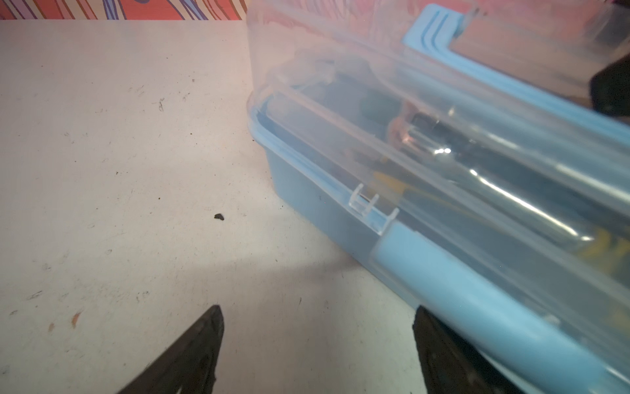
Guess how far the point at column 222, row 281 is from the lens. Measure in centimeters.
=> It's about 15.4 centimeters away.
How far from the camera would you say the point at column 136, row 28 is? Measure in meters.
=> It's 0.340 meters away.
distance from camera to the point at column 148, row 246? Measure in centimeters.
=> It's 16.4 centimeters away.
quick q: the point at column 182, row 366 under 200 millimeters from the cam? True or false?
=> true
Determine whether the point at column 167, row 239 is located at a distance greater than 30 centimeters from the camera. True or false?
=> false
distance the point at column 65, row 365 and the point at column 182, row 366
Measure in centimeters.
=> The distance is about 12.2 centimeters.
